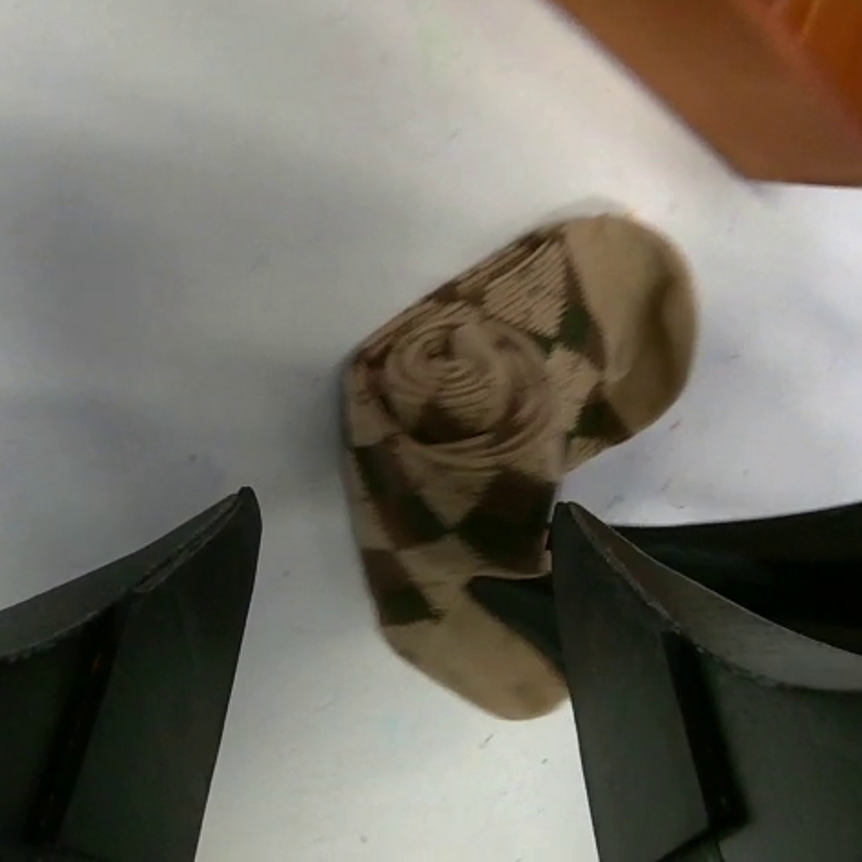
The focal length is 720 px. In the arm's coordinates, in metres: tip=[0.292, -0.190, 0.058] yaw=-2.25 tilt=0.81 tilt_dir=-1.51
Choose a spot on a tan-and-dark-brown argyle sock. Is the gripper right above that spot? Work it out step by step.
Tan-and-dark-brown argyle sock: pixel (574, 347)
Going straight down, the gripper lands at: (295, 442)
Gap right in the image: about 0.079 m
Gap up in the image: about 0.018 m
Image right, in the arm's axes = (cos(yaw), sin(yaw)) = (cos(-2.25), sin(-2.25)) = (-0.628, -0.778)
Image up, in the arm's axes = (-sin(yaw), cos(yaw)) = (0.778, -0.628)
Move = gap right * image right + gap up * image up = 0.079 * (-0.628, -0.778) + 0.018 * (0.778, -0.628) = (-0.036, -0.073) m
Goal = tip + move = (0.292, -0.190) + (-0.036, -0.073) = (0.256, -0.263) m
Distance to move = sqrt((-0.036)^2 + (-0.073)^2) = 0.081 m
Lined up (within 0.02 m)? 0.081 >= 0.02, so no
